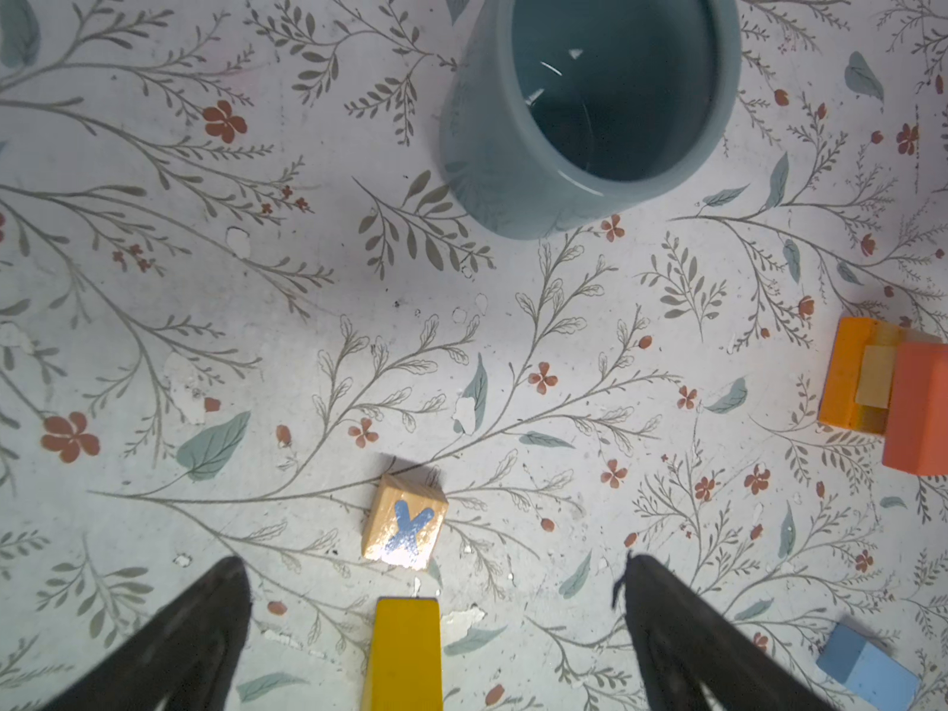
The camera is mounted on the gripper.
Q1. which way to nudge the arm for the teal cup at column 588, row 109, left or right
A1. Going by the photo, right.

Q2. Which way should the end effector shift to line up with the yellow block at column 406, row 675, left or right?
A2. For the yellow block at column 406, row 675, it's left.

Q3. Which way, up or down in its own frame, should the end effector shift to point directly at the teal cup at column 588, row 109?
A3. For pointing at the teal cup at column 588, row 109, the required vertical shift in gripper coordinates is up.

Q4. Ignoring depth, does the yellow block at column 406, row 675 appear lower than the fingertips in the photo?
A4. Yes.

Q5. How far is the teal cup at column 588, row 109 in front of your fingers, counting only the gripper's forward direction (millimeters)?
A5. Estimated 134 millimeters.

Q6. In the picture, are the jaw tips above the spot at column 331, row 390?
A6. No.

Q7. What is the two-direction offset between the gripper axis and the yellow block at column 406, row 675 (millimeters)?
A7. You'd move 14 millimeters to the left and 103 millimeters down.

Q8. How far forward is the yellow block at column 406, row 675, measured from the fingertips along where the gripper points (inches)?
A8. Roughly 1.3 inches.

